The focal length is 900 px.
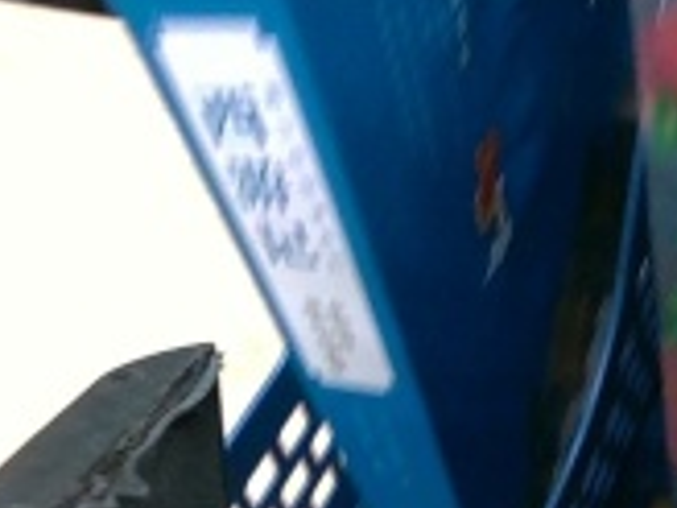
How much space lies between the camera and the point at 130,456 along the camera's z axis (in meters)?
0.076

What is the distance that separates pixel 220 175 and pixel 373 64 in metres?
0.031

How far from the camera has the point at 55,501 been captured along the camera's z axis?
0.218ft

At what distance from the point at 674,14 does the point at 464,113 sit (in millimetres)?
91

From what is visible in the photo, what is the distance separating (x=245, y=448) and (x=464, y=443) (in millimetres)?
61

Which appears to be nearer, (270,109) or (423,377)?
(270,109)

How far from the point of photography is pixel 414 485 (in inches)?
8.35

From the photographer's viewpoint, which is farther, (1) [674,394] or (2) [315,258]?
(2) [315,258]

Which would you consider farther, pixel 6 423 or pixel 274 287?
pixel 6 423

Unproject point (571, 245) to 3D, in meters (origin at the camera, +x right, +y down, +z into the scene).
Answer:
(0.070, -0.003, 0.261)

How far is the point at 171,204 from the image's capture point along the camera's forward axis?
0.439 metres

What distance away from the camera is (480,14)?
0.176 meters

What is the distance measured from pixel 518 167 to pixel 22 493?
16.0 cm

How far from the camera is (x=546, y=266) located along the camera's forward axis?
24.5 cm

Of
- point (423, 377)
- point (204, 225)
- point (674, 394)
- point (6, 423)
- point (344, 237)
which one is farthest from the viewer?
point (204, 225)

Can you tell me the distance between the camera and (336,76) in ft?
0.446

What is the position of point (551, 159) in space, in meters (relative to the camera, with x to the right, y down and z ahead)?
(0.056, -0.025, 0.231)

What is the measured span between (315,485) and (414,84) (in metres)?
0.154

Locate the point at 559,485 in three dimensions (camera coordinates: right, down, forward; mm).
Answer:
(51, 53, 198)

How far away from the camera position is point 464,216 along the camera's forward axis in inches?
7.30

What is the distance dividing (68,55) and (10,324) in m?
0.197

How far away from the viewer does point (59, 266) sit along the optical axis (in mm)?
425

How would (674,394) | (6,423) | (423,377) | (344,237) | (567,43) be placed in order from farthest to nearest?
(6,423) → (567,43) → (423,377) → (344,237) → (674,394)
